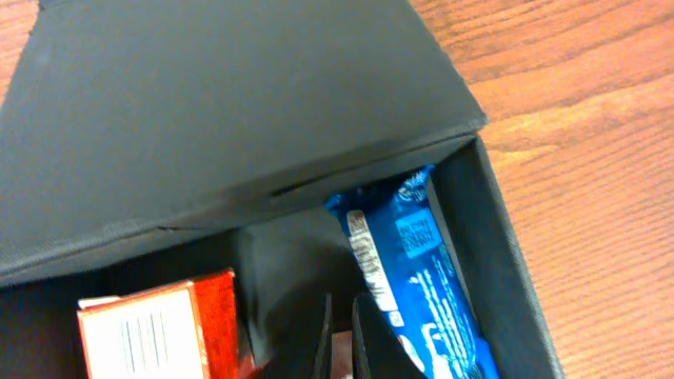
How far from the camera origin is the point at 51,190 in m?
0.12

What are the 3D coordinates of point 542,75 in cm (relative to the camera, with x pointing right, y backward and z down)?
(11.8, -19.7, -6.7)

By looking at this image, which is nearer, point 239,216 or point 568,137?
point 239,216

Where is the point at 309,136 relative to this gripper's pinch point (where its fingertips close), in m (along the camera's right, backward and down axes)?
(-0.010, -0.025, -0.053)

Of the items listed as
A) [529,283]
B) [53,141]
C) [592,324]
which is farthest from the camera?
[592,324]

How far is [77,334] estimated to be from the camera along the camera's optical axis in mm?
161

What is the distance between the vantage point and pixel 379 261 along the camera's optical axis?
14.9cm

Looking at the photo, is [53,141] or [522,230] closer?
[53,141]

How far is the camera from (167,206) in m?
0.12

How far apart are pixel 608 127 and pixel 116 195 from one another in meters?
0.25

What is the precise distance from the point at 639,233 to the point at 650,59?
0.10 meters

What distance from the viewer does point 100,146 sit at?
0.433 feet

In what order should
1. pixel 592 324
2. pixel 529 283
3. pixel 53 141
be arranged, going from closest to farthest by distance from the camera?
pixel 529 283, pixel 53 141, pixel 592 324

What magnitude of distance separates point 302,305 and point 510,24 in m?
0.20

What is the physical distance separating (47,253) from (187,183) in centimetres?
5.3

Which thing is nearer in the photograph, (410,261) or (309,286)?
(410,261)

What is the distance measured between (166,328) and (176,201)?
0.06 meters

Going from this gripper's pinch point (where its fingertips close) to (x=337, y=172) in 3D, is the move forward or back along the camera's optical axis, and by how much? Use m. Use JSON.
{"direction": "forward", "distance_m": 0.021}

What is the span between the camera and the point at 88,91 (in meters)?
0.15

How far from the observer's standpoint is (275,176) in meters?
0.12

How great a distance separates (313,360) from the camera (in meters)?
0.07

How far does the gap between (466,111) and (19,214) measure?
0.533ft

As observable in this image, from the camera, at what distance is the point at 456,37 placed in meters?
0.20

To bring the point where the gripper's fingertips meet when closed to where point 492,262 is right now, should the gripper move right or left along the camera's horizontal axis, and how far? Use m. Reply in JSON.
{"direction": "right", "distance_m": 0.060}

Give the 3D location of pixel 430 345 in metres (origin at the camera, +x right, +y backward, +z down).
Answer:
(0.037, -0.140, 0.064)

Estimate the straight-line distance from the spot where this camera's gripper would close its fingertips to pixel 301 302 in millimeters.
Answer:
99

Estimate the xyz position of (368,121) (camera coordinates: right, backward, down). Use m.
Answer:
(0.010, -0.119, -0.024)
